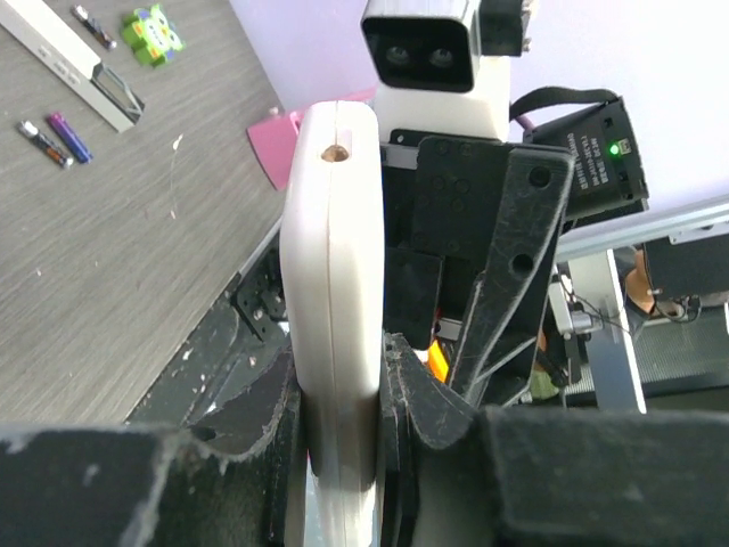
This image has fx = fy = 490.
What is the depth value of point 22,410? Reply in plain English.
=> From where the picture was taken, point 22,410 is about 0.321 m away.
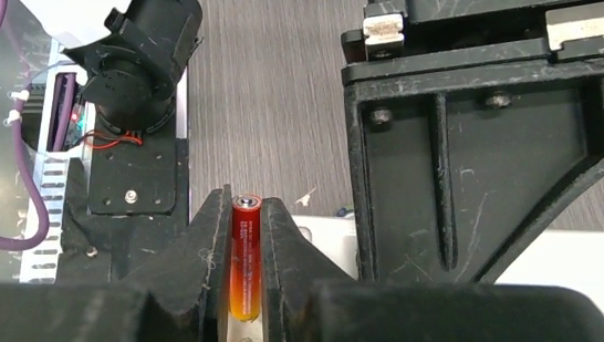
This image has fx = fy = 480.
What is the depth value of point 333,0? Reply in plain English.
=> From where the picture was taken, point 333,0 is about 0.511 m away.
